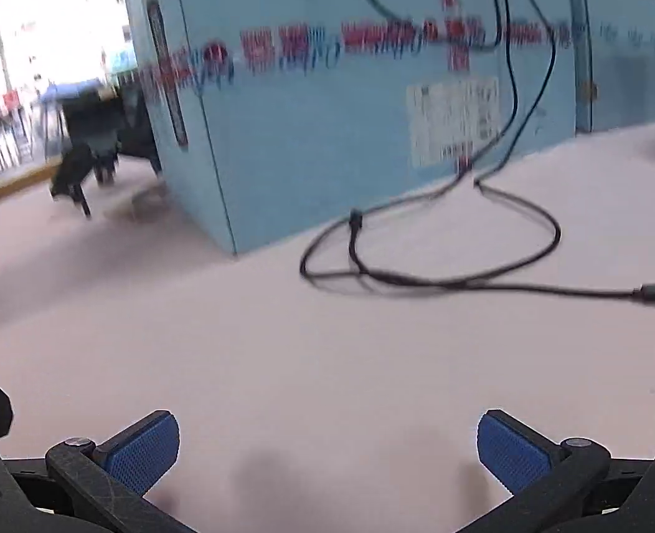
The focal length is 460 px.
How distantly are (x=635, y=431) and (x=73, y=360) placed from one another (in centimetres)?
29.0

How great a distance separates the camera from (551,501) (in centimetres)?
6.3

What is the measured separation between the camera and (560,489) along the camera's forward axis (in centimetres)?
6.6

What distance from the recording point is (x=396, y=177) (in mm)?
389

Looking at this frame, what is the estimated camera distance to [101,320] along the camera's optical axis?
0.281m

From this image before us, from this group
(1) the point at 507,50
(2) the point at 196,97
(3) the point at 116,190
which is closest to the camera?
(2) the point at 196,97

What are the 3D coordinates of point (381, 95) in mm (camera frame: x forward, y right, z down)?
(356, 43, -138)

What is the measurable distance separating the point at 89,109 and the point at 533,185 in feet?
1.809

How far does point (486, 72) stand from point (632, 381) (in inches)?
13.47

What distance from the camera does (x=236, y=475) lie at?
6.25 inches

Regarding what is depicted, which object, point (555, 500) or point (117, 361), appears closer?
point (555, 500)

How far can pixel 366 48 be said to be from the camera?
13.15 inches

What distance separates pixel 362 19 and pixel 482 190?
6.96 inches

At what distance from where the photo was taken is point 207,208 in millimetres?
347

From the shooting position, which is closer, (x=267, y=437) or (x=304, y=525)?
(x=304, y=525)

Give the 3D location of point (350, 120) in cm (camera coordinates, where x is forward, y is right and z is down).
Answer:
(34.8, 1.7, -11.3)

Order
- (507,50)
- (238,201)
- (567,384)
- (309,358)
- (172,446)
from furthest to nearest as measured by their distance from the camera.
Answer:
1. (507,50)
2. (238,201)
3. (309,358)
4. (567,384)
5. (172,446)

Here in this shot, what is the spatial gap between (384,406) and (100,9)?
12.861 feet

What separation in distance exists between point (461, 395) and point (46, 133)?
377.3 cm

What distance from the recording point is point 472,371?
0.631 ft

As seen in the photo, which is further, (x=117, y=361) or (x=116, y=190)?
(x=116, y=190)

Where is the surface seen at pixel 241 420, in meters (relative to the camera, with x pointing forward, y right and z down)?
(0.186, -0.037, 0.064)

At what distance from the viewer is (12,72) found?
275.2 cm
